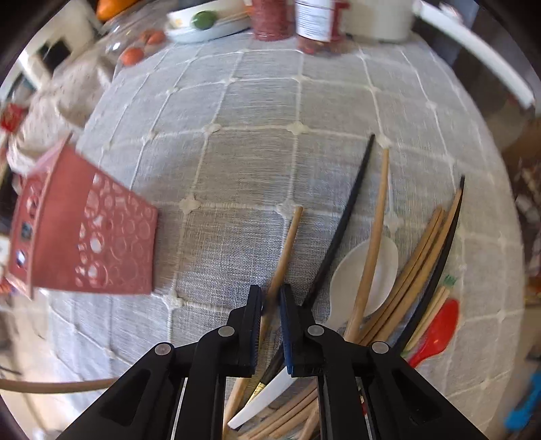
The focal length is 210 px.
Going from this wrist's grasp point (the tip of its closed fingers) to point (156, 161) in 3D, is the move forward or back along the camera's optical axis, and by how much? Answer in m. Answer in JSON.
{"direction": "forward", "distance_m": 0.023}

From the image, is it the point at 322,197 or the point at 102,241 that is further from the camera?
the point at 322,197

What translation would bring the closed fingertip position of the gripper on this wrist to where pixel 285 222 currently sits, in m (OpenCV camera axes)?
(0.007, -0.046, 0.002)

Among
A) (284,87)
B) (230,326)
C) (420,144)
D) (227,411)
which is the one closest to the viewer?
(230,326)

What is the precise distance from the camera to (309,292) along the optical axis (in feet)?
0.393

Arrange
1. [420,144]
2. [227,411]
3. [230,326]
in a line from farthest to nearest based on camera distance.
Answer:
1. [420,144]
2. [227,411]
3. [230,326]

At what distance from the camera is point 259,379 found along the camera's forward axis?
11.1cm

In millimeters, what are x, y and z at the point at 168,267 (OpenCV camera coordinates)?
(-73, 21, 133)

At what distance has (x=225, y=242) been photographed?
0.435 feet

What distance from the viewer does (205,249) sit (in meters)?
0.133

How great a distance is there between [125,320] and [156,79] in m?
0.283

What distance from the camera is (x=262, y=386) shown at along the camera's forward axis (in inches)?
4.17

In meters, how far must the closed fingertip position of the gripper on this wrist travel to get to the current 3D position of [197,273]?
0.052

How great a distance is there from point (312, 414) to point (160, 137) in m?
0.252

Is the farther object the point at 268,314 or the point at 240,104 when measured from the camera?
the point at 240,104

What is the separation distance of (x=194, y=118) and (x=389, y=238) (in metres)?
0.185

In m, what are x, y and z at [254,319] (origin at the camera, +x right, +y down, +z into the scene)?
(-0.008, 0.037, 0.089)

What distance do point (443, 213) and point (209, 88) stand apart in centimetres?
23.9

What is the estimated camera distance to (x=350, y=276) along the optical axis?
11.6cm

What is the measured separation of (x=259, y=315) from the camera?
0.307 ft

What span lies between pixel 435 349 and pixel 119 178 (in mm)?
299

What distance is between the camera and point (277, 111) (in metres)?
0.150

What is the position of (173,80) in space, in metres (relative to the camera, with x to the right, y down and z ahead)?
(-0.119, -0.191, 0.177)

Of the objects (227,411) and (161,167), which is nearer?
(227,411)

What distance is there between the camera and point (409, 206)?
0.124 metres

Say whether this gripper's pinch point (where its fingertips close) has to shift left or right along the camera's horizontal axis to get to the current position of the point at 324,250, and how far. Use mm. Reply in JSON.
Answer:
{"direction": "right", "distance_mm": 31}
